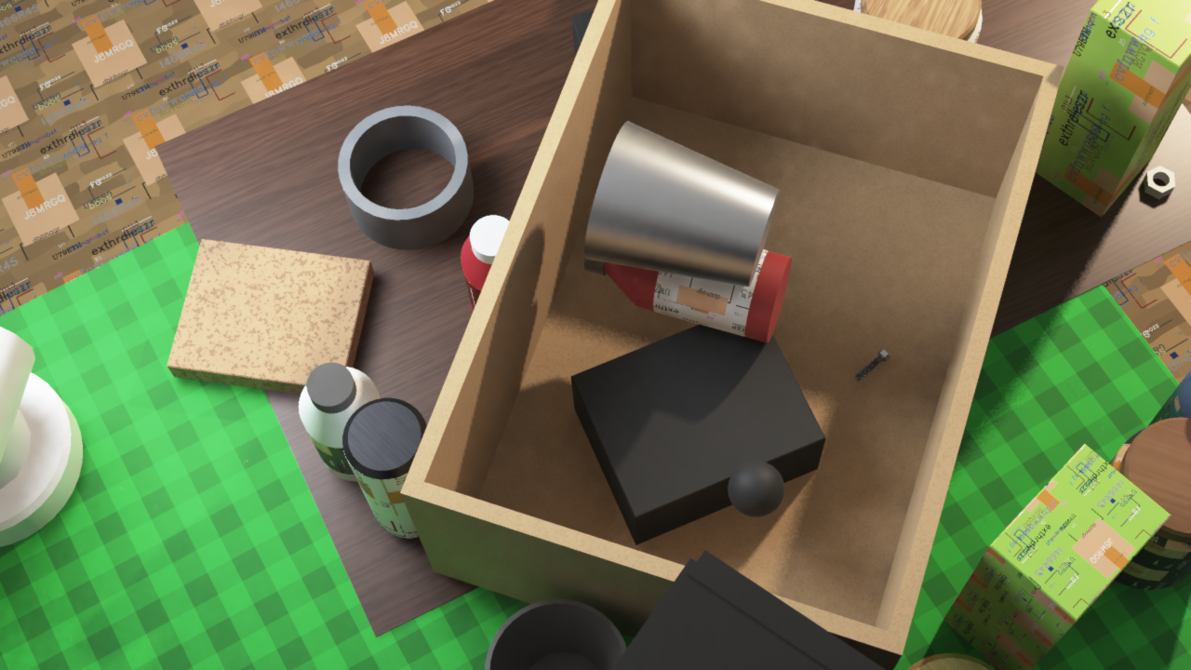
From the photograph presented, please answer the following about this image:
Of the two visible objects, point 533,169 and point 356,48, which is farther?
point 356,48

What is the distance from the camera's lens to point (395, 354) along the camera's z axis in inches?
48.27

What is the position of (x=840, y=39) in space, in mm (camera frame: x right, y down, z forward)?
(162, -195, 1142)

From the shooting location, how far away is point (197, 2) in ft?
6.995

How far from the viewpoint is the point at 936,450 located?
3.383 ft

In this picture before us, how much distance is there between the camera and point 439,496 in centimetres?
100.5

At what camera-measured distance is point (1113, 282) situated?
6.385ft

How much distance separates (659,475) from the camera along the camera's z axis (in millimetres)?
1115

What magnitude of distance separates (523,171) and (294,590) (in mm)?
349

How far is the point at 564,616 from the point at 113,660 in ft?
1.009

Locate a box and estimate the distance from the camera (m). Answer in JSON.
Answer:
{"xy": [1117, 98], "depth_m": 1.132}

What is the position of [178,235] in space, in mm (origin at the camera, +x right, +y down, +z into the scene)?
(-306, -73, 1270)

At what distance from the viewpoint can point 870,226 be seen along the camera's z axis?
49.26 inches

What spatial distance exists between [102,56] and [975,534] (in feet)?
4.455

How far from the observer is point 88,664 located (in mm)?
1145

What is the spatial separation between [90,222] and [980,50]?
1.231 meters

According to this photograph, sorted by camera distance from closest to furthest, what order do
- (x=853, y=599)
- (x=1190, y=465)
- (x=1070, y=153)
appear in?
1. (x=1190, y=465)
2. (x=853, y=599)
3. (x=1070, y=153)

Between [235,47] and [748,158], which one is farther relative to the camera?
[235,47]
